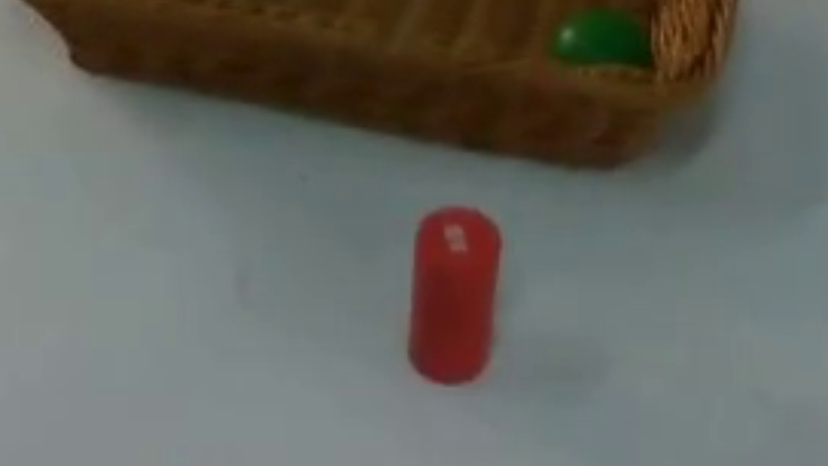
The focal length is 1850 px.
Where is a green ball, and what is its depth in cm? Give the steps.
Position in the image: (601, 38)
Edge pixels: (559, 36), (650, 40)
Span in pixels = √((650 - 559)² + (40 - 36)²) = 91 px
Actual span ≈ 3.5 cm
Distance = focal length · actual span / span in pixels = 1850 · 3.5 / 91 = 71.2 cm
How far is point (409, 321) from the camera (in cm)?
67.1
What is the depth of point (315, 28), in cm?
69.5
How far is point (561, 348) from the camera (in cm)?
66.3
